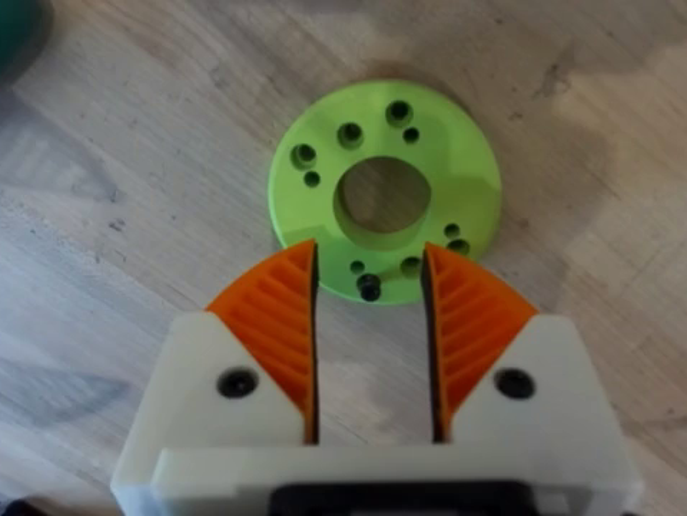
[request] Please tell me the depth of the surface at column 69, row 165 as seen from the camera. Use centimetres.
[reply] about 22.7 centimetres
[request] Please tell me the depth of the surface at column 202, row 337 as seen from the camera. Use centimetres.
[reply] about 15.3 centimetres
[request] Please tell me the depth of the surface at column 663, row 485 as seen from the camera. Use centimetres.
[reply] about 27.1 centimetres
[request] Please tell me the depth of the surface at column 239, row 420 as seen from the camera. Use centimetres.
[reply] about 12.4 centimetres
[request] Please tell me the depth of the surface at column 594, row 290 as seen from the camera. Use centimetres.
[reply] about 22.8 centimetres
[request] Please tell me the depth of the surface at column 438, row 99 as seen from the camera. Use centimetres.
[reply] about 18.3 centimetres
